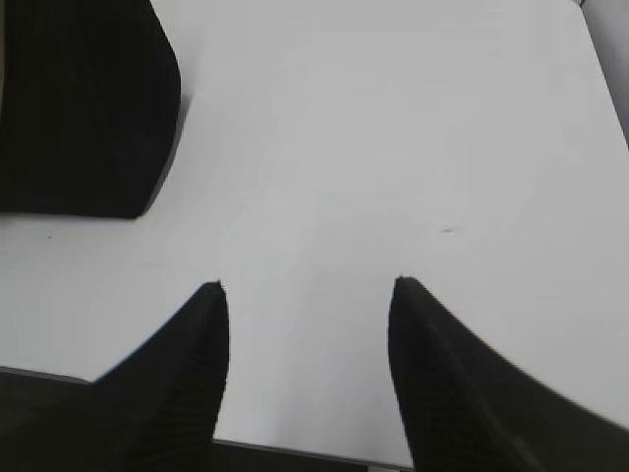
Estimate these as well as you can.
I need to line up with the bag at x=84, y=109. How far sideways in centimetres? Roughly is fine. Left 14 cm
Forward distance along the gripper's pointing direction, fingertips to the bag at x=84, y=109 in centimetres? Roughly is fine. 22 cm
